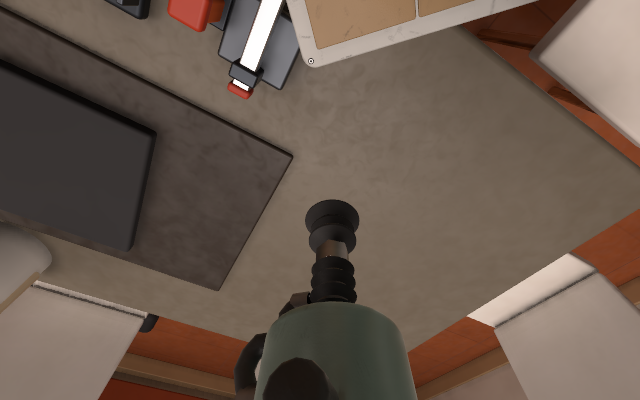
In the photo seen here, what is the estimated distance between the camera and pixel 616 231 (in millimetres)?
1597

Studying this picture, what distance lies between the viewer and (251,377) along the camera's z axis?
76 millimetres

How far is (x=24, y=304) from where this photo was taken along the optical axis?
120.3 centimetres

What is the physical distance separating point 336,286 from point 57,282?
44.29 inches

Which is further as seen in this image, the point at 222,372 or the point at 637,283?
the point at 222,372

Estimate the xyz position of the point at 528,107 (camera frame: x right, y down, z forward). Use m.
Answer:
(0.375, -0.167, 0.487)

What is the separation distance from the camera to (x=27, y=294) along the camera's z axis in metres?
1.232

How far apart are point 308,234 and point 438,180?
32.8cm

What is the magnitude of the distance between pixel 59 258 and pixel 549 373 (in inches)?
69.77

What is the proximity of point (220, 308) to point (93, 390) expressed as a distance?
0.785 meters

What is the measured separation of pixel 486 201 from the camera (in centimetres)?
60.9

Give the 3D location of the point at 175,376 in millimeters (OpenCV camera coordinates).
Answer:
(-1453, 1775, 2722)

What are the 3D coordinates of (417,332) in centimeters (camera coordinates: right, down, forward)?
(33.7, 45.8, 93.5)

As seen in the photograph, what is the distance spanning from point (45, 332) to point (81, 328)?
0.119 metres

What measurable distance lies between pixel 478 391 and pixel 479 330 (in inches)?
24.93

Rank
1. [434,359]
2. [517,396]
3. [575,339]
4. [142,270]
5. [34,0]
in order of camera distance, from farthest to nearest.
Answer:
[434,359] → [517,396] → [575,339] → [142,270] → [34,0]

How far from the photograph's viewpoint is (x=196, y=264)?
742 mm

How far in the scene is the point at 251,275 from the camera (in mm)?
784

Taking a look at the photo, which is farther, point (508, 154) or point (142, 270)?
point (142, 270)

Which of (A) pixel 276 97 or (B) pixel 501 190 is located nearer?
(A) pixel 276 97

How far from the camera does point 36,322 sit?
118.1 cm

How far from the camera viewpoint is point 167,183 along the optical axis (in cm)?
59.0

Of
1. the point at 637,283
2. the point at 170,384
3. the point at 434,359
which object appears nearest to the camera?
the point at 637,283
